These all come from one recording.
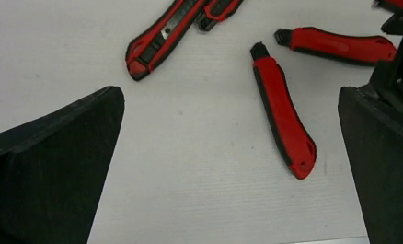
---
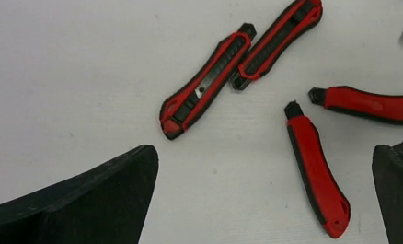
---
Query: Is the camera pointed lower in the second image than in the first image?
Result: no
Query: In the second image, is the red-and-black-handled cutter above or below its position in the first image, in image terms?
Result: below
